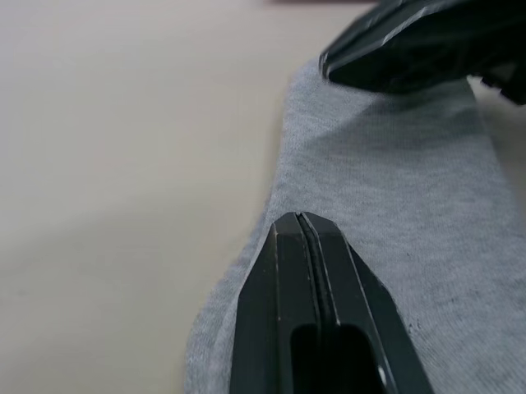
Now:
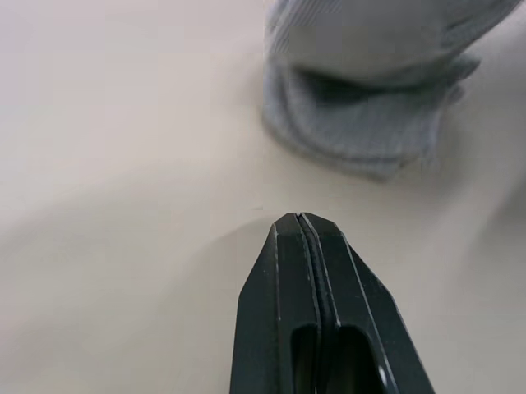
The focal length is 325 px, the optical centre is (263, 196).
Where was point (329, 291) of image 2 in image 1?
on the gripper
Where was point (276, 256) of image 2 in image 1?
on the gripper
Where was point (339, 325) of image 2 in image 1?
on the gripper
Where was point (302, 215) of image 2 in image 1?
on the gripper
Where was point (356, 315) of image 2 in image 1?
on the gripper
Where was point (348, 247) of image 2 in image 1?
on the gripper
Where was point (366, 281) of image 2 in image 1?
on the gripper
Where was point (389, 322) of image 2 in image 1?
on the gripper
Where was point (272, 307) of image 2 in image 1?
on the gripper
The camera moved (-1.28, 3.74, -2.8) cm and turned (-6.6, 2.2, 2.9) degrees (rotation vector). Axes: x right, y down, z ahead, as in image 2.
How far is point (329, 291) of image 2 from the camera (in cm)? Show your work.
In image 1: it moves with the camera, so can't triangulate
Depth by eye ≈ 6.2 cm
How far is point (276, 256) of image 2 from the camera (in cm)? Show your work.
In image 1: it moves with the camera, so can't triangulate
Depth by eye ≈ 6.9 cm
